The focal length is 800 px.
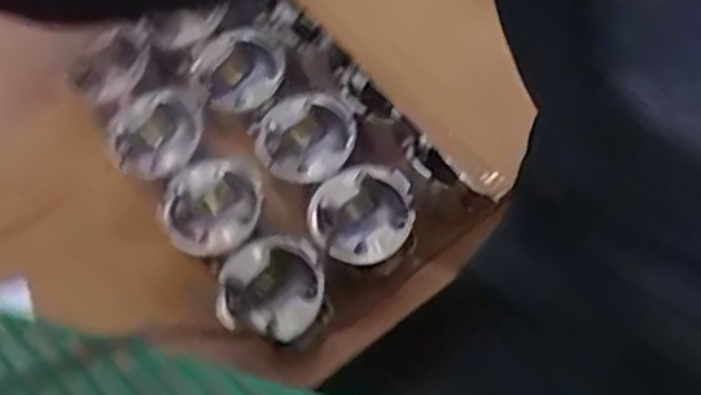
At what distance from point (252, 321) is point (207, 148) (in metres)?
0.224

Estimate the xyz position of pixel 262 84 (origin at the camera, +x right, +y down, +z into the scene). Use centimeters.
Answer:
(-10.5, -13.4, 95.9)

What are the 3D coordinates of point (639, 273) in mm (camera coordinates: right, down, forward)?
(132, 35, 363)

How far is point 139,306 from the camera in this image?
102.2 cm

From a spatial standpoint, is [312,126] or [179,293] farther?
[179,293]

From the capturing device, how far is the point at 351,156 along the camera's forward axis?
2.937ft

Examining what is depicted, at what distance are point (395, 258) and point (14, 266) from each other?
0.386 metres

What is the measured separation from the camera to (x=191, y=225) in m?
0.892

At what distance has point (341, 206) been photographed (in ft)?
2.908

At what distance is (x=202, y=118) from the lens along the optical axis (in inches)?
37.27

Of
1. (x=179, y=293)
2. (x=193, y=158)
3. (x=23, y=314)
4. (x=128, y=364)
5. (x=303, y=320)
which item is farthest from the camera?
(x=179, y=293)

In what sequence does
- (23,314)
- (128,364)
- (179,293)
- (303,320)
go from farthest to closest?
(179,293), (303,320), (23,314), (128,364)

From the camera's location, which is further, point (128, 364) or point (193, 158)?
point (193, 158)

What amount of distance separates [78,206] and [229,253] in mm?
165

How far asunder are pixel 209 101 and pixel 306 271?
0.244 meters

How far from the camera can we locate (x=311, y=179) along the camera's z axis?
35.58 inches

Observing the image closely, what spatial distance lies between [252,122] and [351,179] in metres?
0.158

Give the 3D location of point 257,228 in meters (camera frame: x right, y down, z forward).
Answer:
(-0.101, 0.034, 0.870)

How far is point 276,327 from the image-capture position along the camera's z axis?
0.818 meters

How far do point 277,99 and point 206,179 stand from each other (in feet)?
0.437

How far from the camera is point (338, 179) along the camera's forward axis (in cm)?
88.5

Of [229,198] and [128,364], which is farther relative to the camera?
[229,198]

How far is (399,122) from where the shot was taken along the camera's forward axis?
0.914 meters
